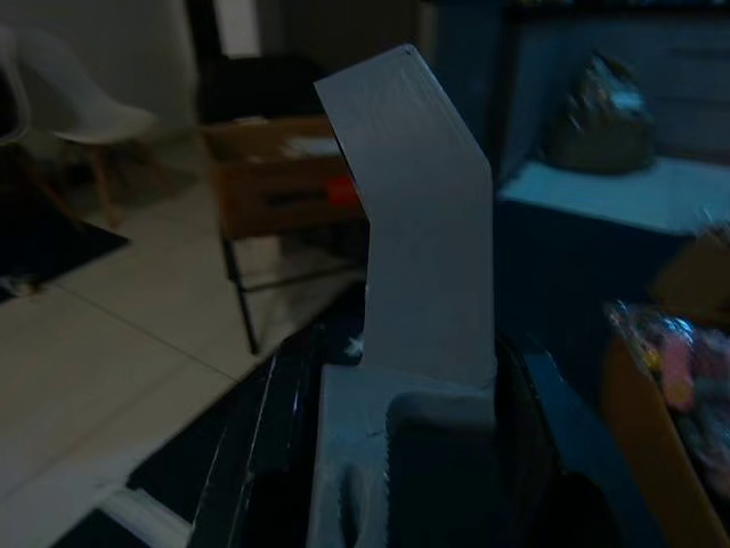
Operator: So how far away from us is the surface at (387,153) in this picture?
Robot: 108 millimeters.
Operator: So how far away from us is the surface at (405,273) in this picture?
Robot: 94 millimeters.
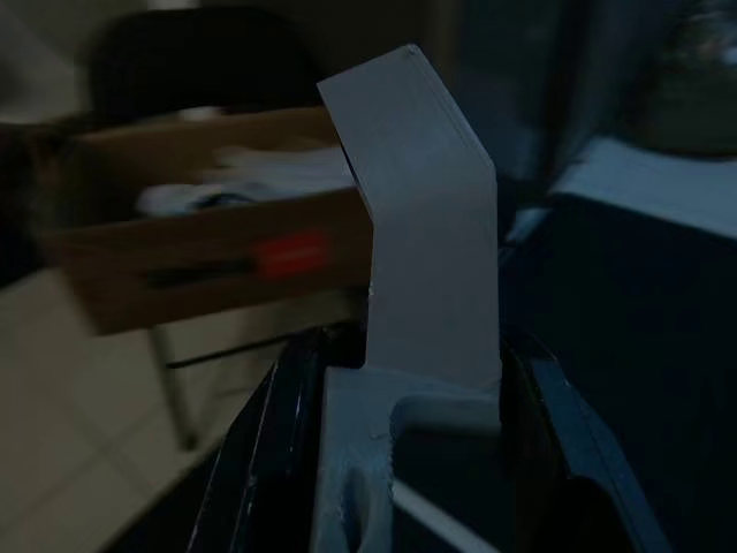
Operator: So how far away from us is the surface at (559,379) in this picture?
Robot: 82 millimeters.
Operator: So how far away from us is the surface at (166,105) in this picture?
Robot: 889 millimeters.
